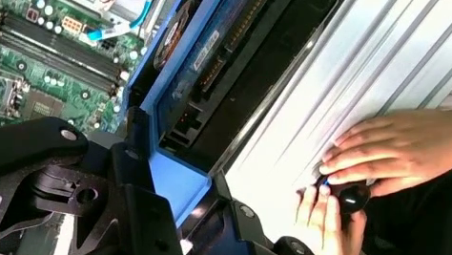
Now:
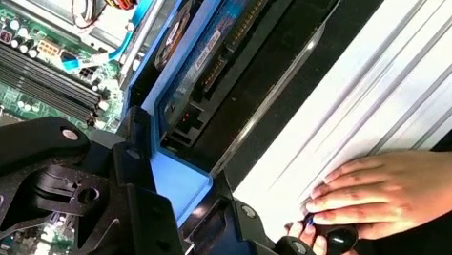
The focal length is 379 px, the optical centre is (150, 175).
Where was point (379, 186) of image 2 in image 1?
[388, 143]
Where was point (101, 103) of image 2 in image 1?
[122, 74]
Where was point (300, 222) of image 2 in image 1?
[313, 185]
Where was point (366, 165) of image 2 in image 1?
[375, 125]
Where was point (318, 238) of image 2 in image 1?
[331, 198]
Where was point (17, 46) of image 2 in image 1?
[43, 23]
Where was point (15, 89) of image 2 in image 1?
[42, 65]
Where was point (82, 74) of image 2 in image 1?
[104, 47]
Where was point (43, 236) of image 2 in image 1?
hidden
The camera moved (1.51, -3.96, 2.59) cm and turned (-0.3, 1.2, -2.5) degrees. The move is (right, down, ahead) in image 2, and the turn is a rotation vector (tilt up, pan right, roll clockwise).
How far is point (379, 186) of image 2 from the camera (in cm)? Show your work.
Match in image 1: (388, 143)
Lens distortion: small
Corrected for the turn = (388, 143) rotated by (0.3, -1.2, 2.5) degrees = (378, 152)
Shift in y = 152 - 186 = -34 px
Pixels from centre = 152 - 175 = -23 px
Depth = (focal length * move down - pixels from centre * move ahead) / shift = (379 * (-3.96) - (-23) * 2.59) / (-34) = (-1500.84 - (-59.57)) / (-34) = -1441.27 / (-34) = 42.4 cm
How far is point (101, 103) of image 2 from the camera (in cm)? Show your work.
Match in image 1: (122, 74)
Lens distortion: small
Corrected for the turn = (122, 74) rotated by (0.3, -1.2, 2.5) degrees = (118, 70)
Shift in y = 70 - 103 = -33 px
Pixels from centre = 70 - 175 = -105 px
Depth = (focal length * move down - pixels from centre * move ahead) / shift = (379 * (-3.96) - (-105) * 2.59) / (-33) = (-1500.84 - (-271.95)) / (-33) = -1228.89 / (-33) = 37.2 cm
